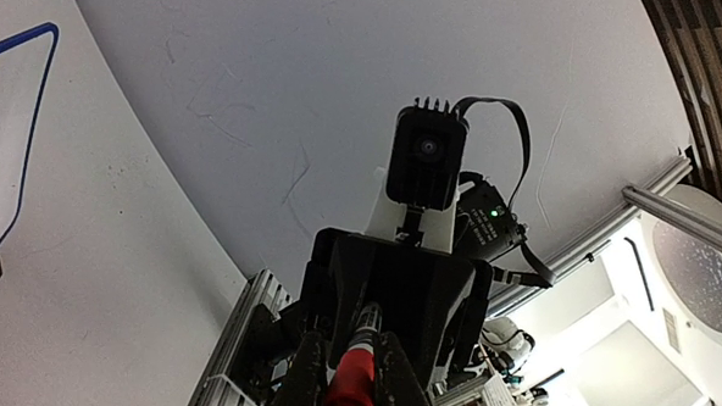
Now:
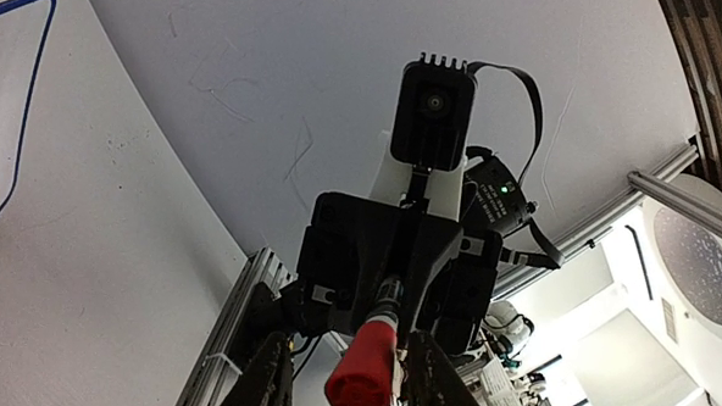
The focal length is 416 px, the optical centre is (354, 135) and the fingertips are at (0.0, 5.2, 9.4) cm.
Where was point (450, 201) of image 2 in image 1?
[443, 235]
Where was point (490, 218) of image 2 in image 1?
[481, 241]
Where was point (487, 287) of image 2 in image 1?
[477, 308]
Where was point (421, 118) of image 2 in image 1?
[415, 162]
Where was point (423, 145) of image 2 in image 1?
[418, 187]
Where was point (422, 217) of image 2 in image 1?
[416, 250]
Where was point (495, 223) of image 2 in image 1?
[486, 246]
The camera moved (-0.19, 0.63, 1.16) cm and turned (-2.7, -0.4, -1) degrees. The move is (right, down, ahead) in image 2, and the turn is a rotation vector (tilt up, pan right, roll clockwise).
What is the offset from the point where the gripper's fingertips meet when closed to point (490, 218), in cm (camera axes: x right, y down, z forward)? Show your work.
Match in image 1: (481, 241)
Lens distortion: small
Corrected for the turn = (481, 241) rotated by (2.7, 0.4, 1) degrees = (481, 223)
Parallax in x = 481 - 490 = -9 px, too small to triangulate
Estimated depth ≈ 27.9 cm
Right of the camera ≈ 9.7 cm
Down from the camera ≈ 5.9 cm
Offset = (right, down, depth) - fingertips = (9.7, 5.9, 27.9) - (0.0, 5.2, 9.4) = (9.7, 0.7, 18.5) cm
Would closing now pinch that exact spot? no
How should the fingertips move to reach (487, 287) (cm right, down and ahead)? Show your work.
Match in image 1: (477, 308)
Lens distortion: too large to triangulate
Estimated depth ≈ 20.4 cm
Right of the camera ≈ 7.1 cm
Down from the camera ≈ 8.1 cm
Offset = (right, down, depth) - fingertips = (7.1, 8.1, 20.4) - (0.0, 5.2, 9.4) = (7.1, 2.9, 11.0) cm
Would closing now pinch that exact spot? no
